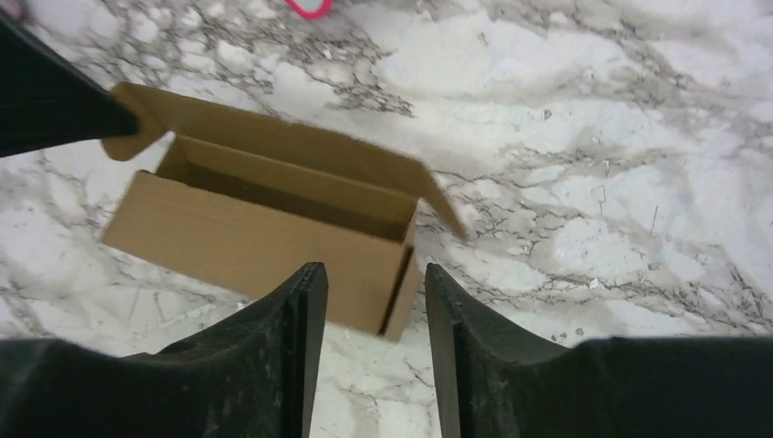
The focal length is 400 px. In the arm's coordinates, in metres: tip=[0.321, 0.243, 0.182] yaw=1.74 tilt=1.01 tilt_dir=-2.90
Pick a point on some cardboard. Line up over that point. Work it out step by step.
Cardboard: at (272, 195)
Spot straight below the gripper: (394, 271)
Offset right in the image ~ -0.081 m
Offset up in the image ~ 0.049 m
Image right, in the arm's axes = (cos(yaw), sin(yaw)) = (cos(1.74), sin(1.74)) = (-0.168, 0.986)
Image up, in the arm's axes = (-sin(yaw), cos(yaw)) = (-0.986, -0.168)
Move = offset right * image right + offset up * image up = -0.081 * (-0.168, 0.986) + 0.049 * (-0.986, -0.168) = (-0.035, -0.088) m
New position = tip + move = (0.321, 0.243) + (-0.035, -0.088) = (0.286, 0.155) m
Length of the move = sqrt((-0.035)**2 + (-0.088)**2) = 0.095 m
Already lined up (within 0.02 m)? 0.095 >= 0.02, so no
